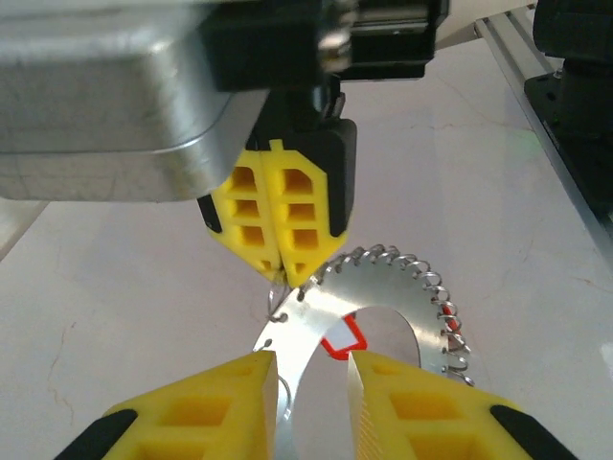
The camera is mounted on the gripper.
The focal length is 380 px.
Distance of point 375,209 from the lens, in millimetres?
About 362 mm
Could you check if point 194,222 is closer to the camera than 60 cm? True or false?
True
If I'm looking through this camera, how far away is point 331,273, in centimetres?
About 16.8 cm
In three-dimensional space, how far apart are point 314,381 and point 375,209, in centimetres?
About 17.1 cm
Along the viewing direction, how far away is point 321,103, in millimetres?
About 104 mm
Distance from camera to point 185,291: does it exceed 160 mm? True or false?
True
